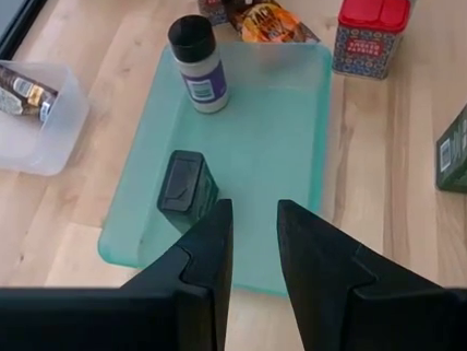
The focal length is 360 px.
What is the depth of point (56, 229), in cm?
39.6
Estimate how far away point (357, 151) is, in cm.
37.8
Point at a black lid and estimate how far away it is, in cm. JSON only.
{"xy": [190, 33], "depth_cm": 33.9}
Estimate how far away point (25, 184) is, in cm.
43.0
